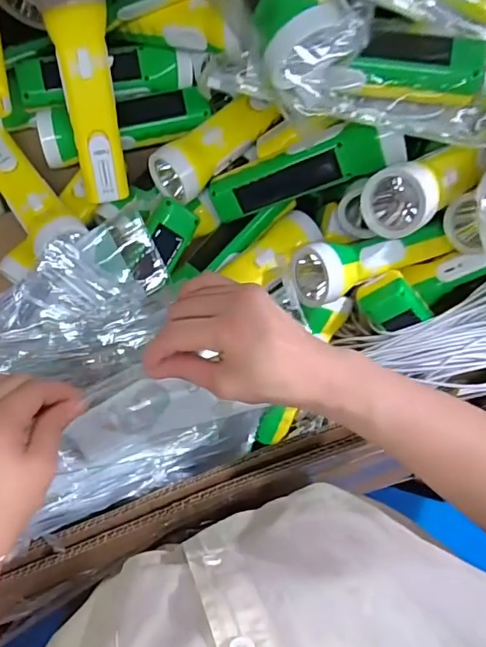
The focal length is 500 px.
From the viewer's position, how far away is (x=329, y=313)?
0.488 metres

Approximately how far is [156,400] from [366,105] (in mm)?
272

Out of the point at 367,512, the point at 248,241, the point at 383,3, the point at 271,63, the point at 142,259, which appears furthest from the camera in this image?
the point at 248,241

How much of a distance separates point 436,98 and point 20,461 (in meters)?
0.390

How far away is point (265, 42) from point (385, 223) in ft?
0.515

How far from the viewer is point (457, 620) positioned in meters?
0.207

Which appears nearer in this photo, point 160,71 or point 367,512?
point 367,512

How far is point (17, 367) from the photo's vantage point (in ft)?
1.308

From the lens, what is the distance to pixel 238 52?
0.423m

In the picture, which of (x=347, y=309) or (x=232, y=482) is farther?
(x=347, y=309)

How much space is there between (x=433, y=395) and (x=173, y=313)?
0.175 metres

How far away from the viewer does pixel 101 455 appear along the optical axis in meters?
0.393

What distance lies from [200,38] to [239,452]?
36.8 centimetres

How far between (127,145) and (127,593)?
1.340 feet

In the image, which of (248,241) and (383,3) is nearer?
(383,3)

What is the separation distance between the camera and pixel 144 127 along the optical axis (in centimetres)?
50.2

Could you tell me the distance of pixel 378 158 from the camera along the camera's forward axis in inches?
17.34

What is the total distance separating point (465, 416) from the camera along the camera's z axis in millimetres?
339

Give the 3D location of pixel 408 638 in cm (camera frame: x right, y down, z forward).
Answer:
(6.7, 13.1, 20.2)

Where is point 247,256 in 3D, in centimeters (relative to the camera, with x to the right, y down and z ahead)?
(0.0, -6.0, 48.8)

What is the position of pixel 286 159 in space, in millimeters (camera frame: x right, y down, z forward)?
(33, -139, 468)

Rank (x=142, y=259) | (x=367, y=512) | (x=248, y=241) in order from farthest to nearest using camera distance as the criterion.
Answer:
(x=248, y=241)
(x=142, y=259)
(x=367, y=512)

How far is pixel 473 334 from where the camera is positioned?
46.0cm
